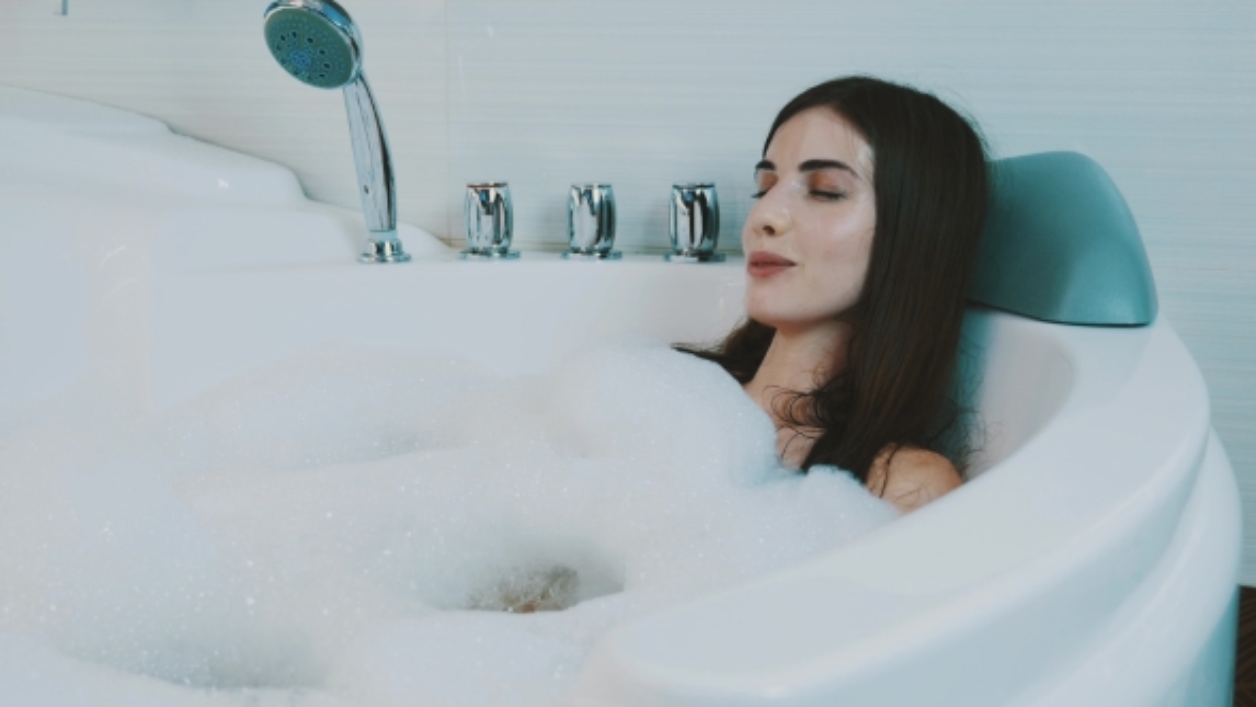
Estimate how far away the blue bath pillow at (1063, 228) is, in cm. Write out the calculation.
Edge pixels: (969, 292), (1155, 292)
Physical span ≈ 17.6 cm
Span in pixels = 1155 - 969 = 186 px
Focal length ≈ 1190 px
Distance = focal length × physical span / span in pixels = 1190 × 17.6 / 186 = 112.6 cm
